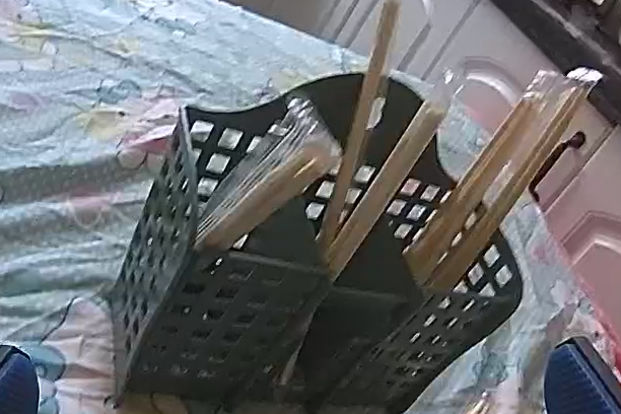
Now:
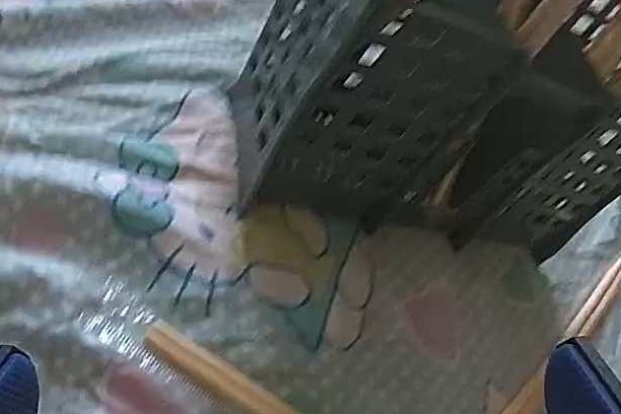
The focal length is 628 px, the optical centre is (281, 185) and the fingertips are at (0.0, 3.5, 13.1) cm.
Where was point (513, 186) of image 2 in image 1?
[349, 365]
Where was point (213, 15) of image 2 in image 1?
[97, 222]
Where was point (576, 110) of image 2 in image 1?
[390, 307]
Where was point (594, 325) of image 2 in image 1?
out of view
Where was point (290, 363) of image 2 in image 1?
out of view
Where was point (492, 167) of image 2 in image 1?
[326, 354]
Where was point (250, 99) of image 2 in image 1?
[121, 305]
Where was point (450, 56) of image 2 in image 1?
[264, 283]
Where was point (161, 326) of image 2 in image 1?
out of view
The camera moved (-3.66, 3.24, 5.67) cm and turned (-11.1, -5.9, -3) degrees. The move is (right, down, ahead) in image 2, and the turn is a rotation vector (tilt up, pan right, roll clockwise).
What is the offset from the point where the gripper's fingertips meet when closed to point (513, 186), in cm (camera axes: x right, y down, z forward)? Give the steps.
In image 1: (349, 365)
Lens distortion: too large to triangulate
Depth by eye ≈ 25.8 cm
Right of the camera ≈ 10.0 cm
Down from the camera ≈ 0.0 cm
From the fingertips = (right, down, depth) − fingertips = (10.0, 0.0, 25.8) − (0.0, 3.5, 13.1) = (10.0, -3.5, 12.7) cm
Would closing now pinch that exact spot? no
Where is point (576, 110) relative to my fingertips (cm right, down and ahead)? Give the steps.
In image 1: (390, 307)
Lens distortion: too large to triangulate
Depth by eye ≈ 22.0 cm
Right of the camera ≈ 11.3 cm
Down from the camera ≈ -2.9 cm
From the fingertips = (right, down, depth) − fingertips = (11.3, -2.9, 22.0) − (0.0, 3.5, 13.1) = (11.3, -6.4, 8.9) cm
Would closing now pinch that exact spot? no
